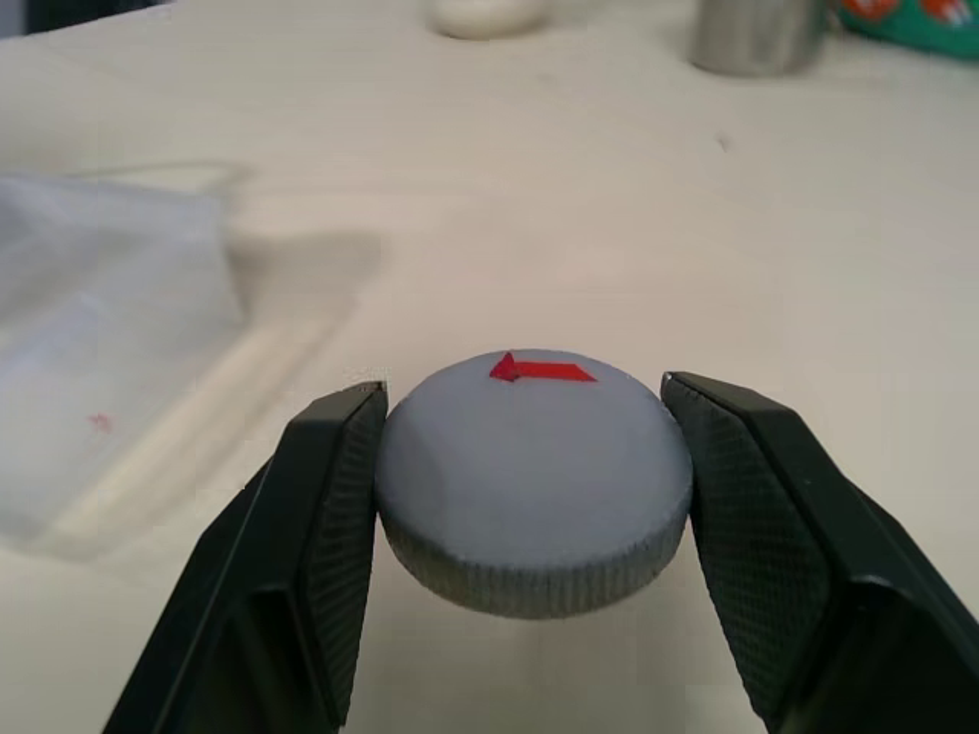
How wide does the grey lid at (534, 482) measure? 1.7 inches
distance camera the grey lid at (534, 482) 3.2 inches
